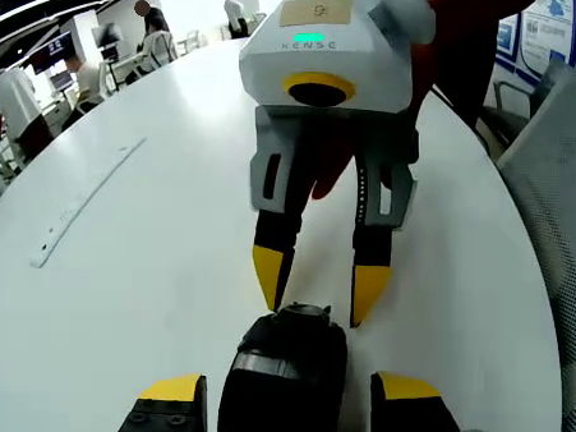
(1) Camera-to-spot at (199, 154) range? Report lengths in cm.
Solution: 36.0
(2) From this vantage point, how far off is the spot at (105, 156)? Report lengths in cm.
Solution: 43.3
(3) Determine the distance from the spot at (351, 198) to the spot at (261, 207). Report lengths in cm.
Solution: 12.1
